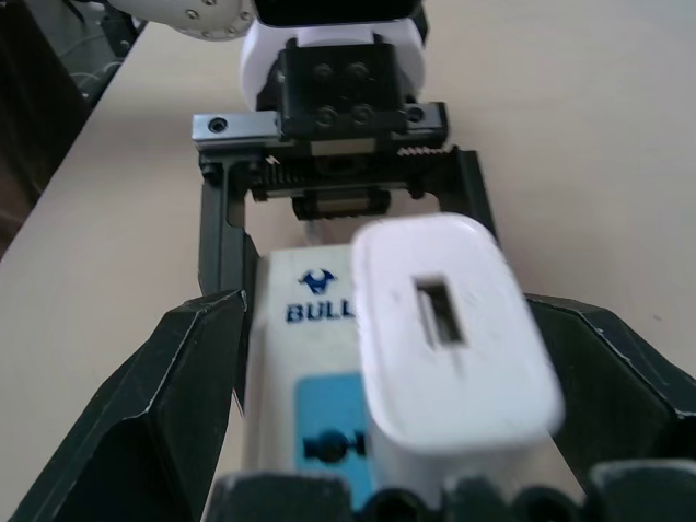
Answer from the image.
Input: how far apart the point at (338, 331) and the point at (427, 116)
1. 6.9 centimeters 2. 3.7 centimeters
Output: 1
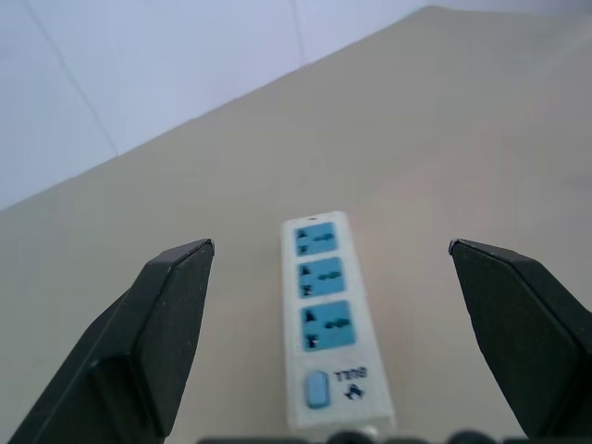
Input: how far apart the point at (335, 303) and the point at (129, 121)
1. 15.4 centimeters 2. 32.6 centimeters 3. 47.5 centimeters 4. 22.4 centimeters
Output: 3
